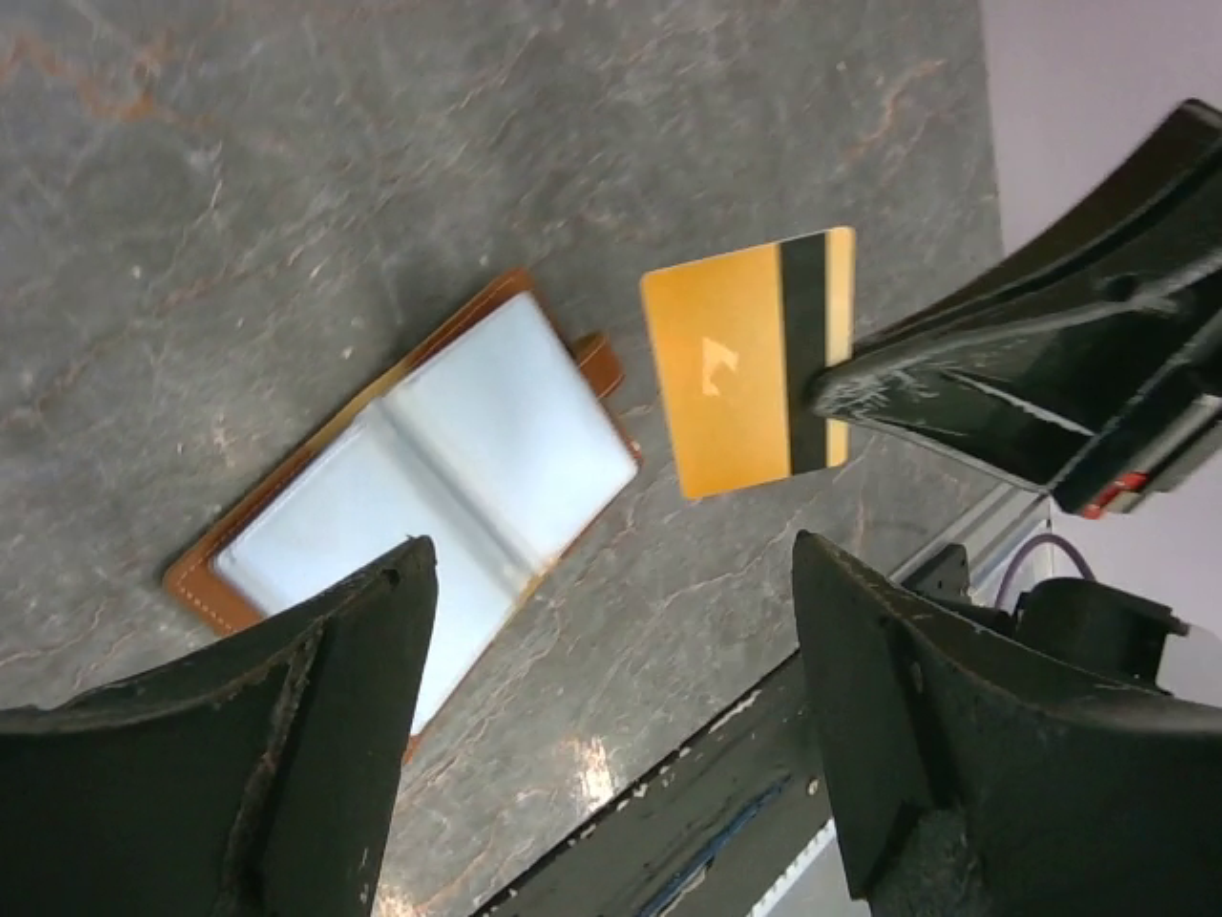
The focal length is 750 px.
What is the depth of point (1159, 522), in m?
0.657
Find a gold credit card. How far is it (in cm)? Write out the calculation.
Position in the image: (751, 358)
Endpoints: (659, 386), (850, 345)
Size in the image = √((850 - 659)² + (386 - 345)²) = 195 px
Physical size ≈ 5.4 cm
Distance from the camera = focal length × physical size / size in the image = 750 × 5.4 / 195 = 20.8 cm
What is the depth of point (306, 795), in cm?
8.8
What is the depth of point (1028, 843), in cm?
6.5
